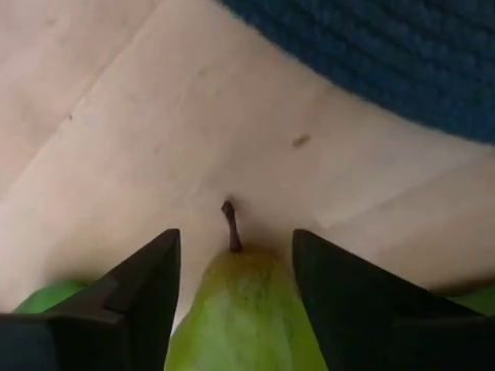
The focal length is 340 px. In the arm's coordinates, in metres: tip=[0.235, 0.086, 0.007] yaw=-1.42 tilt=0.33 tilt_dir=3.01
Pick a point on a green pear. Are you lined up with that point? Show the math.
Green pear: at (240, 308)
Where the gripper would land: (237, 216)
Error right in the image ~ 0.002 m
Error up in the image ~ -0.018 m
Image right, in the arm's axes = (cos(yaw), sin(yaw)) = (cos(-1.42), sin(-1.42)) = (0.150, -0.989)
Image up, in the arm's axes = (-sin(yaw), cos(yaw)) = (0.989, 0.150)
Move = error right * image right + error up * image up = 0.002 * (0.150, -0.989) + (-0.018) * (0.989, 0.150) = (-0.018, -0.005) m
New position = tip + move = (0.235, 0.086) + (-0.018, -0.005) = (0.217, 0.081) m
Distance to move = sqrt((-0.018)**2 + (-0.005)**2) = 0.019 m
Lined up (within 0.02 m)? 0.019 < 0.02, so yes
